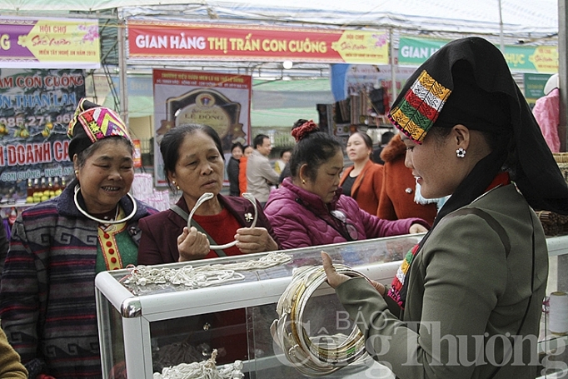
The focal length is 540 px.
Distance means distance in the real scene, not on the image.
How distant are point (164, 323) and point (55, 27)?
374 cm

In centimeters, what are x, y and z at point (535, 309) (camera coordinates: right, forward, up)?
(52, 111, -25)

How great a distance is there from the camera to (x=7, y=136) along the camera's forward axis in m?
4.59

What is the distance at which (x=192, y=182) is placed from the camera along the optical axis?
6.86 ft

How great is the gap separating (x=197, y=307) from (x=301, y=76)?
8.39 meters

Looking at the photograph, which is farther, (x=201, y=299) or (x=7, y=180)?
(x=7, y=180)

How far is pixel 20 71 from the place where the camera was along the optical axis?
4.59 metres

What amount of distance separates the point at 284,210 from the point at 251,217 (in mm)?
291

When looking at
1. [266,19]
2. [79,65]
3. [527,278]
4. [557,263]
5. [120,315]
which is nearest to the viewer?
[527,278]

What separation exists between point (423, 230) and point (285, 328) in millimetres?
1252

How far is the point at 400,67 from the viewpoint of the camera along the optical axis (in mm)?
6758

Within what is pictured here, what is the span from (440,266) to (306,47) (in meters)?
4.72

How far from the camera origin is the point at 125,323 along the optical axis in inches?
50.6

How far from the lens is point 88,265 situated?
198 cm

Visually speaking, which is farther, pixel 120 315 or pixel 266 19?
pixel 266 19

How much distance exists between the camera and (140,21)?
479cm

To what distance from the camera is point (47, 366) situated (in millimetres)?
1938

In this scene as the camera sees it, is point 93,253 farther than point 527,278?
Yes

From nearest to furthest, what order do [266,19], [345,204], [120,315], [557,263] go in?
[120,315] < [557,263] < [345,204] < [266,19]

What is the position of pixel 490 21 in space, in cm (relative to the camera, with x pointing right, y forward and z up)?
(245, 637, 200)

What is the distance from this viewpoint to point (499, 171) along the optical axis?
1133mm

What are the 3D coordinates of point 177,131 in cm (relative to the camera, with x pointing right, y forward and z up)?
(-43, 216, 23)

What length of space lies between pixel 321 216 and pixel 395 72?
15.0 feet
